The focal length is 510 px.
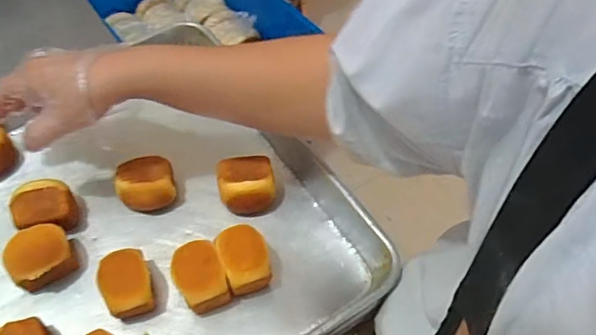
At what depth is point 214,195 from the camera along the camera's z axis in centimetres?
53.4

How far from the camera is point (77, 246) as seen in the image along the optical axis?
497mm

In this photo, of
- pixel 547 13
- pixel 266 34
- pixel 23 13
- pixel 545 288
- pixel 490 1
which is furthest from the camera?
pixel 266 34

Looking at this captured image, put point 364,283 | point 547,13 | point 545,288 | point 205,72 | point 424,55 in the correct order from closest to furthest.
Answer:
point 545,288, point 547,13, point 424,55, point 205,72, point 364,283

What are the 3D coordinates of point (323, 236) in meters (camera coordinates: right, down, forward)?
(0.025, 0.070, 0.521)

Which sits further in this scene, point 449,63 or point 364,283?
point 364,283

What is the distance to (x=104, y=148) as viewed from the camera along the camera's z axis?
550mm

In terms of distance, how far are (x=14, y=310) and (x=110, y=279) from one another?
11.3 cm

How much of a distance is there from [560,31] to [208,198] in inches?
14.94

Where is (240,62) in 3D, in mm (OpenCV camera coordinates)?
(-50, -88, 425)

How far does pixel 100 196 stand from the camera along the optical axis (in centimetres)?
53.0

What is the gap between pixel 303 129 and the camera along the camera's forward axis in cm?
44.2

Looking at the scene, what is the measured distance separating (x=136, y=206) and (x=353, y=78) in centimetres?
28.1

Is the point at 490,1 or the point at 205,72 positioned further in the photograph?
the point at 205,72

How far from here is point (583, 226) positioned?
20.1cm

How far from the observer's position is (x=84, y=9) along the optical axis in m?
0.912

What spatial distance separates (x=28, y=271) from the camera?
0.437m

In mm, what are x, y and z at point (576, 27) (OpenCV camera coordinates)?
(111, -56, 219)

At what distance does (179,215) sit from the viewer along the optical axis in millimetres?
522

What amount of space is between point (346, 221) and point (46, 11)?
71.4 centimetres

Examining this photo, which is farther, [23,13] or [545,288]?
[23,13]

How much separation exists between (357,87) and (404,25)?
4.8 cm

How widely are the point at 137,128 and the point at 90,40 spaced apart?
418 millimetres
